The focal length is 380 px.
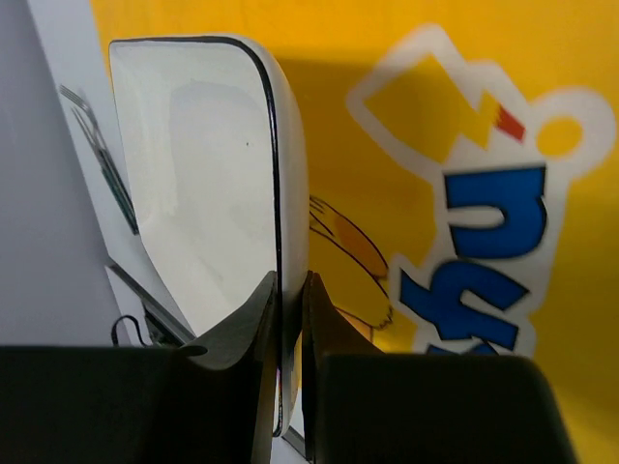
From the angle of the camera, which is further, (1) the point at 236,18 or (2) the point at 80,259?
(2) the point at 80,259

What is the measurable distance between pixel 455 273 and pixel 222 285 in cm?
12.4

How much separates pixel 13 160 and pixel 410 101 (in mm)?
747

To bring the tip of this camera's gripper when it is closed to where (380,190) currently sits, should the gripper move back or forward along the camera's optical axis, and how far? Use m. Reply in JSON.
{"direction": "forward", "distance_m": 0.062}

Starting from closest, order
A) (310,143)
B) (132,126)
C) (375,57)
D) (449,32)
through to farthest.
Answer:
1. (449,32)
2. (375,57)
3. (310,143)
4. (132,126)

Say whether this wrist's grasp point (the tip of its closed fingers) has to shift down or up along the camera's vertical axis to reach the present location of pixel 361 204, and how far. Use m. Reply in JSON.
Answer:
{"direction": "up", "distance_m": 0.036}

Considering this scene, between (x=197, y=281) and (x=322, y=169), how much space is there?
0.341 ft

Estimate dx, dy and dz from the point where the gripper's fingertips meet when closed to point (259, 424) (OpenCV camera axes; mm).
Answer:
(-3, 18, -79)

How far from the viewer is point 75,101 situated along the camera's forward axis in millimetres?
560

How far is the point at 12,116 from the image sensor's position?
25.19 inches

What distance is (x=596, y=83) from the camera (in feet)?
0.421

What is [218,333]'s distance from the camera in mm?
84

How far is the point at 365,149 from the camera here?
20.9 centimetres

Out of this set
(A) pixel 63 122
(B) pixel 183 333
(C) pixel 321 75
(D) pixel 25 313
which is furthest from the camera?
(D) pixel 25 313

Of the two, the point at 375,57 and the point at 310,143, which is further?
the point at 310,143

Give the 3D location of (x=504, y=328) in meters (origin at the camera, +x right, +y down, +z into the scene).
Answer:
(0.096, 0.044, 0.185)

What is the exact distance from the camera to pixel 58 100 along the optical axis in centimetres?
67.5

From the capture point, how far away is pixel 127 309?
2.653 feet

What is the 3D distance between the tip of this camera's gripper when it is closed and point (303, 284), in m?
0.023

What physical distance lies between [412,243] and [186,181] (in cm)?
13.5

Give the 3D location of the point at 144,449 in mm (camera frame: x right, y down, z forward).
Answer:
(-13, 17, 30)

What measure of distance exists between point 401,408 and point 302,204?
8.9 centimetres

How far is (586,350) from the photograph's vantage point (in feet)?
0.528

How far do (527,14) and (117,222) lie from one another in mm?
645

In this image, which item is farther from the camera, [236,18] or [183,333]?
[183,333]

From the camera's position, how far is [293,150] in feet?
0.344

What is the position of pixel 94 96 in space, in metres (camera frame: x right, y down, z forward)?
(-0.287, -0.189, 0.499)
